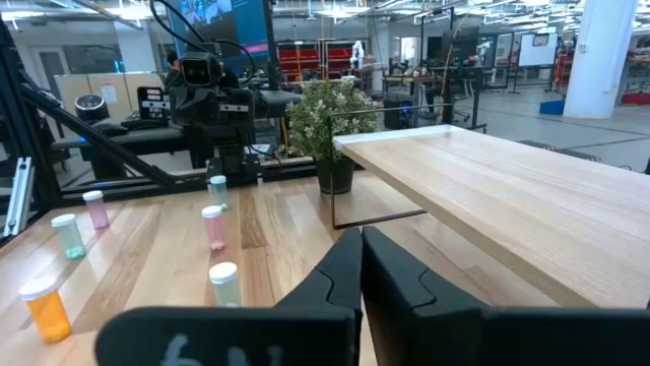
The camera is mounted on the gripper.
Give me the depth of point (33, 206).
Options: 39 cm | 65 cm | 14 cm | 24 cm
=> 65 cm
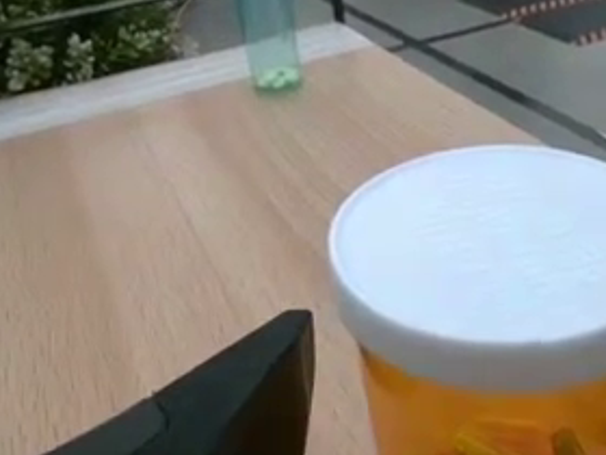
Give me the depth of point (524, 438).
Options: 13 cm | 8 cm
=> 8 cm
